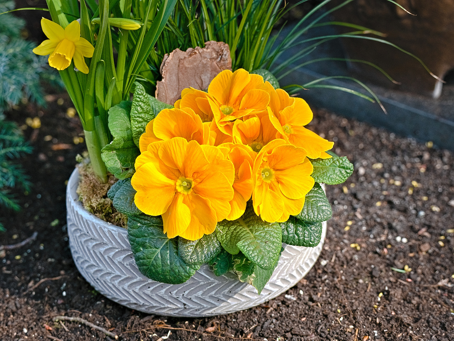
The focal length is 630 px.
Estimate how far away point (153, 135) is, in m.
0.495
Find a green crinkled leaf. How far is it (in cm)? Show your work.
Location: (121, 142)
Edge pixels: (121, 101), (121, 179)
Apparent size = 179 − 101 = 78 px
Actual size ≈ 6.3 cm
Depth = focal length × actual size / apparent size = 630 × 6.3 / 78 = 50.9 cm
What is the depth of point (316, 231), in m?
0.507
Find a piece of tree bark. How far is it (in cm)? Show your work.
Location: (191, 70)
Edge pixels: (156, 90), (228, 48)
Apparent size = √((228 − 156)² + (90 − 48)²) = 83 px
Actual size ≈ 7.3 cm
Depth = focal length × actual size / apparent size = 630 × 7.3 / 83 = 55.4 cm
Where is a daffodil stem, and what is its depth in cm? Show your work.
Location: (96, 155)
Edge pixels: (89, 131), (104, 183)
Apparent size = √((104 − 89)² + (183 − 131)²) = 54 px
Actual size ≈ 4.7 cm
Depth = focal length × actual size / apparent size = 630 × 4.7 / 54 = 54.8 cm
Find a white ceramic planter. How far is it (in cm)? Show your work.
Location: (159, 297)
Edge pixels: (71, 252), (286, 290)
Apparent size = √((286 − 71)² + (290 − 252)²) = 218 px
Actual size ≈ 18.7 cm
Depth = focal length × actual size / apparent size = 630 × 18.7 / 218 = 54.0 cm
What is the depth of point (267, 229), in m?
0.491
